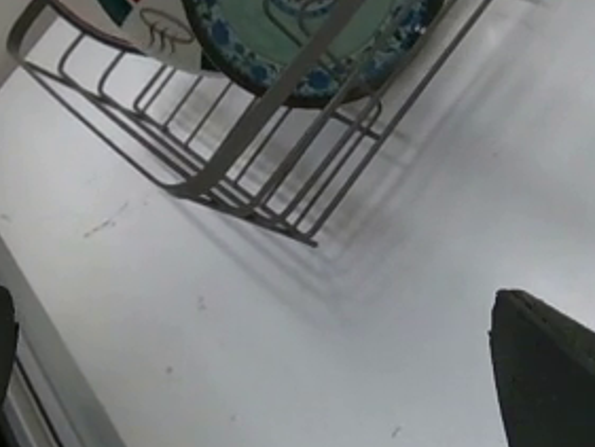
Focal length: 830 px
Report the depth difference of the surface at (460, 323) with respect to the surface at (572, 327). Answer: 24.8 cm farther.
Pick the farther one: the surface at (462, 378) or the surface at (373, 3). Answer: The surface at (373, 3), it's more distant.
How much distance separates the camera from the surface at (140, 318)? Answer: 49.2 cm from the camera.
